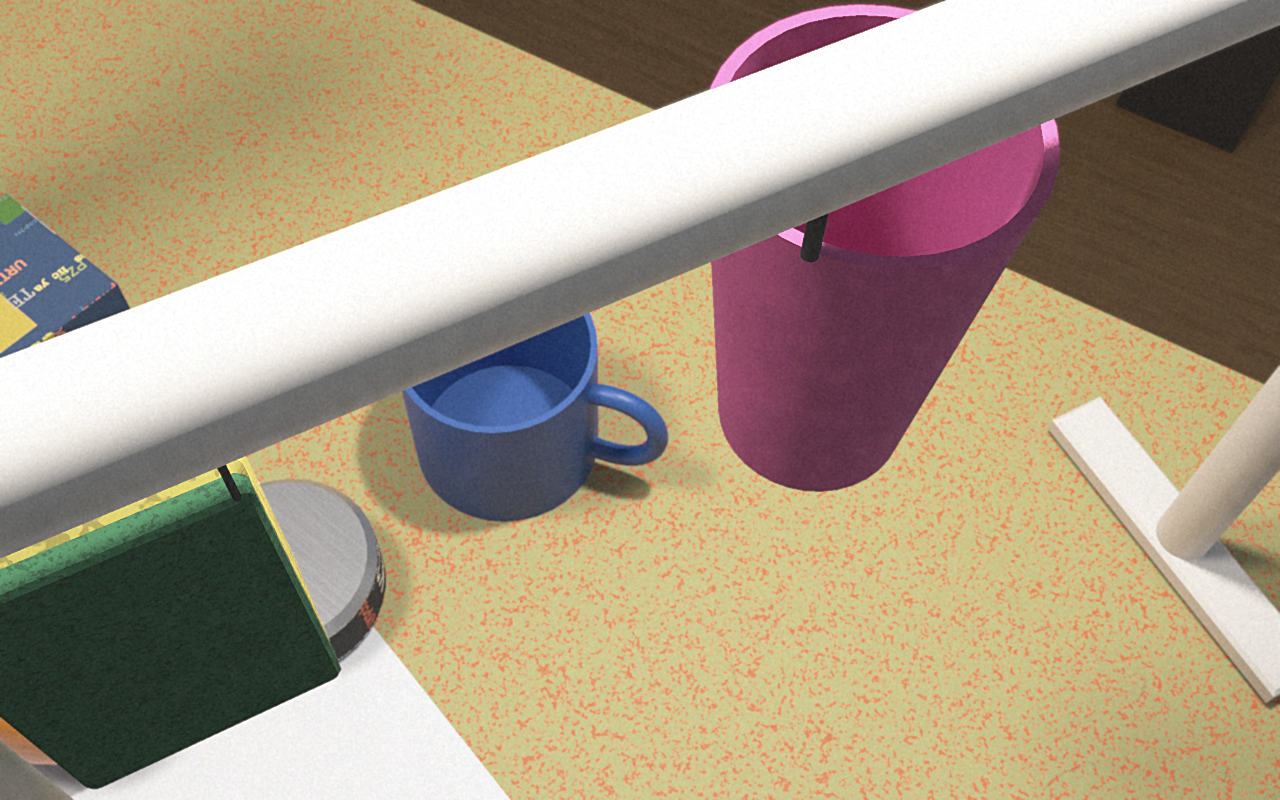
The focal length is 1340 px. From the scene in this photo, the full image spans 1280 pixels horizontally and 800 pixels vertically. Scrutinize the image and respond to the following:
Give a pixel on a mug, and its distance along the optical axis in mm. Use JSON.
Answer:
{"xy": [533, 449], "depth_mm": 587}

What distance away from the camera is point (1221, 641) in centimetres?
60.9

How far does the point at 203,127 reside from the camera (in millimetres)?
767

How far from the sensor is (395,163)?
0.756m

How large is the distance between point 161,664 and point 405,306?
0.341 ft

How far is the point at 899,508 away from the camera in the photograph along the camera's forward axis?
0.648 meters

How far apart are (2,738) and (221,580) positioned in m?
0.356

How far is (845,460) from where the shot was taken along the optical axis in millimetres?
324

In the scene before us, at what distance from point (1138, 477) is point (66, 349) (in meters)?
0.566

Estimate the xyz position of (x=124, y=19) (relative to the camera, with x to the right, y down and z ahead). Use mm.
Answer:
(-312, -231, 811)

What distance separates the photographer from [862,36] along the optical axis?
0.215 metres

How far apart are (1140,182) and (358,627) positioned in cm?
164.0

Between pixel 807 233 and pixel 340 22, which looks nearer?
pixel 807 233

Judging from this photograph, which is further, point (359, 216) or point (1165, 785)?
point (359, 216)

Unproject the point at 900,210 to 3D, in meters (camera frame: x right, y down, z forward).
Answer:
(0.062, -0.045, 0.318)

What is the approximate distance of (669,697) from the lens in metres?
0.596

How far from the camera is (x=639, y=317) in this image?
0.704 metres

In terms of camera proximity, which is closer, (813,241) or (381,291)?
(381,291)
